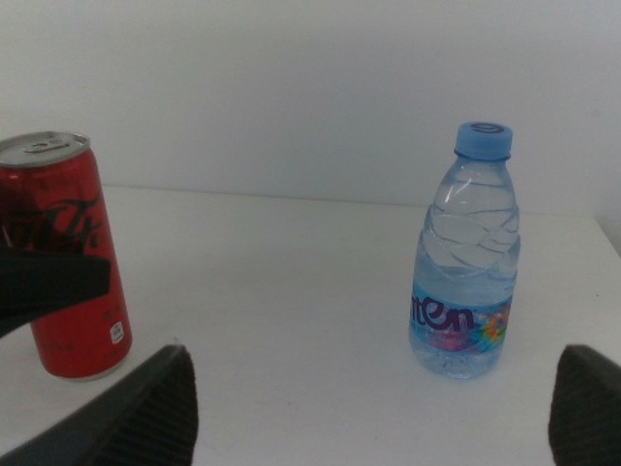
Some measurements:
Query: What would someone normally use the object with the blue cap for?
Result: It is normally used for holding and drinking water.
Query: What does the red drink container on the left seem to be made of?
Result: Metal, probably aluminum
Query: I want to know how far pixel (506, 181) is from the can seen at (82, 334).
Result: 271 mm
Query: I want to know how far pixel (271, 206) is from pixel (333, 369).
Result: 287 mm
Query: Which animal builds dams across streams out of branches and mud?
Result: The beaver
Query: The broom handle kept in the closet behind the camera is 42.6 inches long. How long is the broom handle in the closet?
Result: The broom handle is 42.6 inches long.
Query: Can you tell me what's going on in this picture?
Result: A red soda can and a small clear water bottle stand on a white surface, with dark gripper parts showing at the edges.
